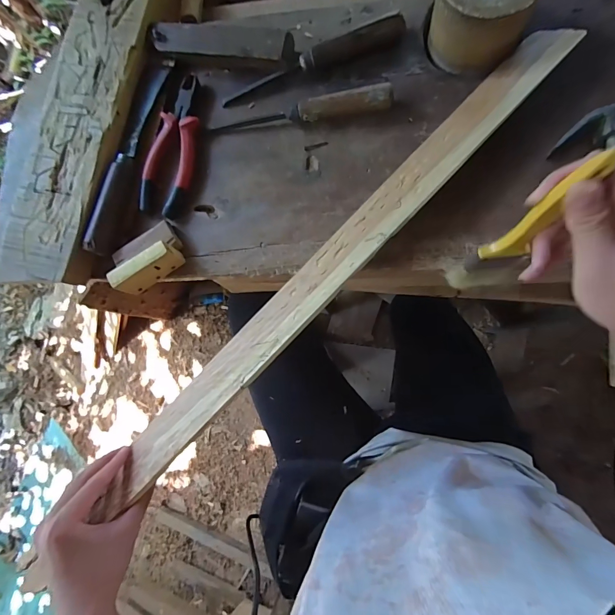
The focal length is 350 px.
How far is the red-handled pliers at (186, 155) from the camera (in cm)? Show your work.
Edge pixels: (192, 74), (162, 215)
True span across the view: about 18.5 cm
Span in pixels = sqrt((192 - 162)^2 + (215 - 74)^2) = 144 px
Distance from the camera = focal length * true span / span in pixels = 350 * 18.5 / 144 = 45.0 cm
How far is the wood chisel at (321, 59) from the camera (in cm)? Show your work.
Edge pixels: (223, 101), (405, 24)
True span across the view: about 24.1 cm
Span in pixels = sqrt((405 - 223)^2 + (101 - 24)^2) = 198 px
Distance from the camera = focal length * true span / span in pixels = 350 * 24.1 / 198 = 42.6 cm
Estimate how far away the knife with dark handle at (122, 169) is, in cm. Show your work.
Edge pixels: (162, 63), (96, 255)
True span across the view: about 25.8 cm
Span in pixels = sqrt((162 - 96)^2 + (255 - 63)^2) = 203 px
Distance from the camera = focal length * true span / span in pixels = 350 * 25.8 / 203 = 44.5 cm
